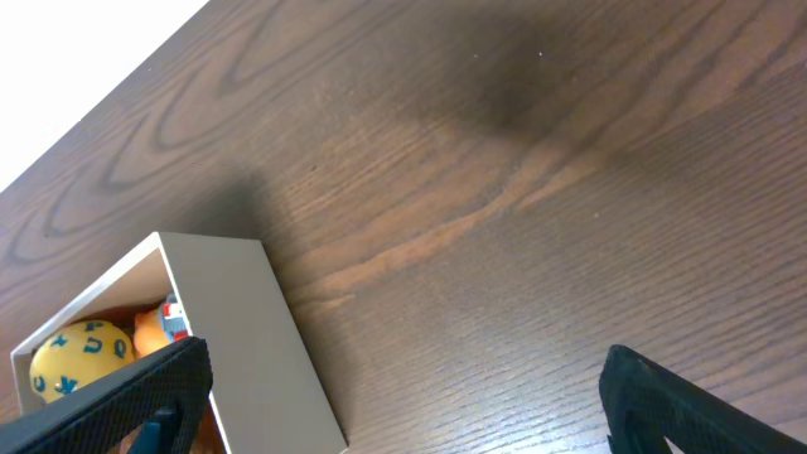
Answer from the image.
- L/R of the yellow lettered ball at pixel 85,352 w.r.t. gripper: left
- fingers-to-box at pixel 272,414 vertical offset, tool frame: down 149 mm
- forward reach from the fingertips to the yellow lettered ball at pixel 85,352: 157 mm
- the box at pixel 272,414 side relative to gripper (left/right): left
- fingertip plane to the box at pixel 272,414: 116 mm
